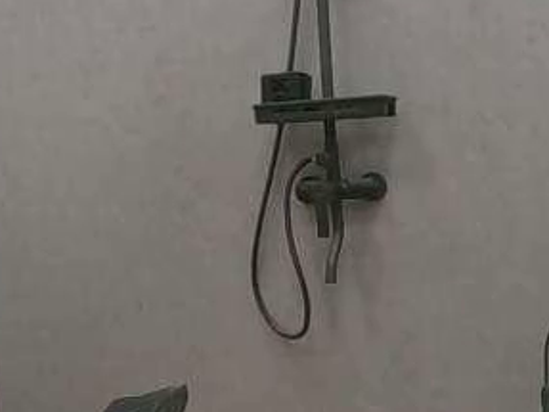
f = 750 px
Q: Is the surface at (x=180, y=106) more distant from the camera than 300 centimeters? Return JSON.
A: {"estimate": false}
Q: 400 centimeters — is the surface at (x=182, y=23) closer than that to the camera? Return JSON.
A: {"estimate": true}
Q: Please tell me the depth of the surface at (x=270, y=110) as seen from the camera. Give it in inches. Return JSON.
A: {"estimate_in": 59.6}
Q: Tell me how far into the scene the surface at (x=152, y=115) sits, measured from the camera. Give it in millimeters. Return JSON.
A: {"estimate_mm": 1761}
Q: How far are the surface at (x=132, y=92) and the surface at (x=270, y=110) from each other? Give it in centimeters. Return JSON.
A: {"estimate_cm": 41.8}
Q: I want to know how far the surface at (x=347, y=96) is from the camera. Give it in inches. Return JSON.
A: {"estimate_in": 62.1}
